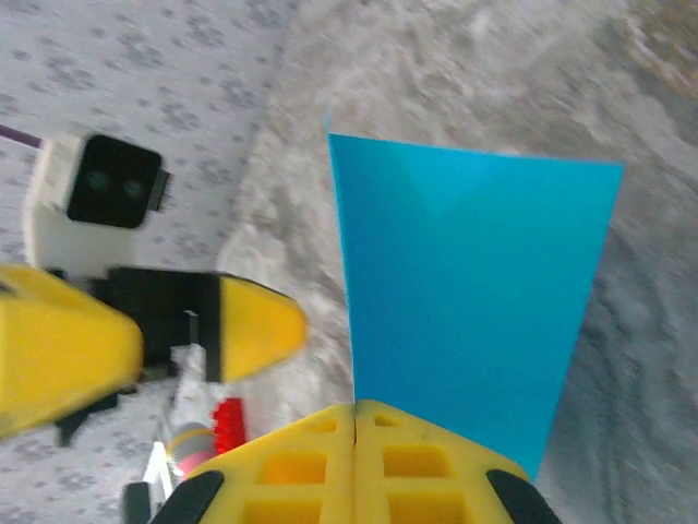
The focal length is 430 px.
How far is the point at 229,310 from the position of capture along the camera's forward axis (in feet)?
0.768

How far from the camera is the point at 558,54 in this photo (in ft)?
0.726

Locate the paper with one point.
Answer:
(469,306)

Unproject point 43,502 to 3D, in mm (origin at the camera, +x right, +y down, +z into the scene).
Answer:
(-465, 363, 639)

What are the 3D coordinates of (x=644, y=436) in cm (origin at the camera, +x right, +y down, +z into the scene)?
(11.0, 6.5, 15.8)

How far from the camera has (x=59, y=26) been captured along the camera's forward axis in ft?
1.604

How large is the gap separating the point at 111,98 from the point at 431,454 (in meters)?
0.607

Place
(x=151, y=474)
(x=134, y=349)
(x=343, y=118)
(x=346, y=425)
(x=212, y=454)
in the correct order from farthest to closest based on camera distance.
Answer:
(x=151, y=474)
(x=212, y=454)
(x=343, y=118)
(x=134, y=349)
(x=346, y=425)

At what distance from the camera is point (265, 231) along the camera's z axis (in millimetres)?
495

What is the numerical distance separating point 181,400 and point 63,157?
0.519 metres

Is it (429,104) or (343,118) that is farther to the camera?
(343,118)

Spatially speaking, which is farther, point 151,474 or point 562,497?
point 151,474

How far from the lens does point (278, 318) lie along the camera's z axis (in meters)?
0.219

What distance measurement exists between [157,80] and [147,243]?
0.220 m

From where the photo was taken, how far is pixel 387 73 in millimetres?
351

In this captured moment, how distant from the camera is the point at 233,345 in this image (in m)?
0.232

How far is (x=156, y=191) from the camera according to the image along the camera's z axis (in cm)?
21.8
